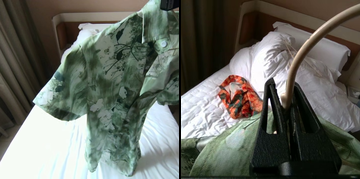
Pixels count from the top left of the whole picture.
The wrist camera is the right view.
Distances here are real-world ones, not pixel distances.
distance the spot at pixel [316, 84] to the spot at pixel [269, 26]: 0.9m
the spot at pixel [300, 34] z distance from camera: 1.5m
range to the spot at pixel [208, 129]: 1.0m
